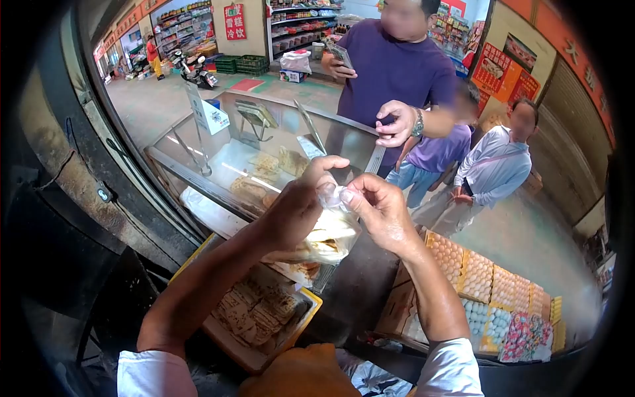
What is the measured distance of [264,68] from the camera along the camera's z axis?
3.138 metres

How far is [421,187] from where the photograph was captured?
1.241m

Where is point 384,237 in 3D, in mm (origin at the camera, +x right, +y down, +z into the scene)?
(95, 46, 253)

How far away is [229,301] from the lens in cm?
88.8

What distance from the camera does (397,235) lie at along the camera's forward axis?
249 mm

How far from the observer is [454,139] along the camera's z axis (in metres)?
0.879

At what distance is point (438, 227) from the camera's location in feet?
3.947

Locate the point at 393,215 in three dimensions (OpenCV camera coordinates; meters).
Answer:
(0.105, 0.018, 0.249)

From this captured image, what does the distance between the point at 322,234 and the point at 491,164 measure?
1047 millimetres

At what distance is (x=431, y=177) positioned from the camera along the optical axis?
1128 millimetres

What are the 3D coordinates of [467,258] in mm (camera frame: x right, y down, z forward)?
(908, 332, 897)

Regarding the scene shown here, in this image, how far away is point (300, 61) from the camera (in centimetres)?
256.1

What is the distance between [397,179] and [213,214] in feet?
3.786

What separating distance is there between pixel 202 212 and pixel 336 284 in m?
1.135

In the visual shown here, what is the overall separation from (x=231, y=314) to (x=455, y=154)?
149.2 cm

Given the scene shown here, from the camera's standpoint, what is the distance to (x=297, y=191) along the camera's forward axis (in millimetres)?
246
